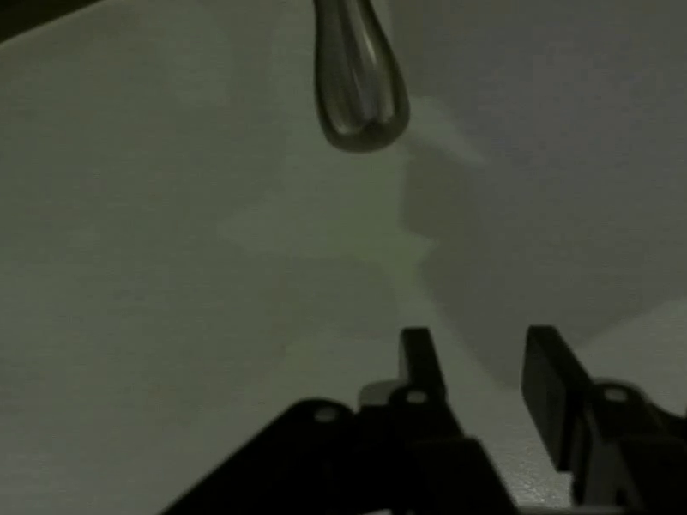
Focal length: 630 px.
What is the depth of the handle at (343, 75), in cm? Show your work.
True size ≈ 2.5 cm
Edges: (314, 79), (398, 69)
Size in pixels = √((398 - 314)² + (79 - 69)²) = 85 px
Depth = focal length · true size / size in pixels = 630 · 2.5 / 85 = 18.5 cm
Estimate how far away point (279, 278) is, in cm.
33.8
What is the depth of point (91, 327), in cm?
36.4
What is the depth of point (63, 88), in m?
0.341
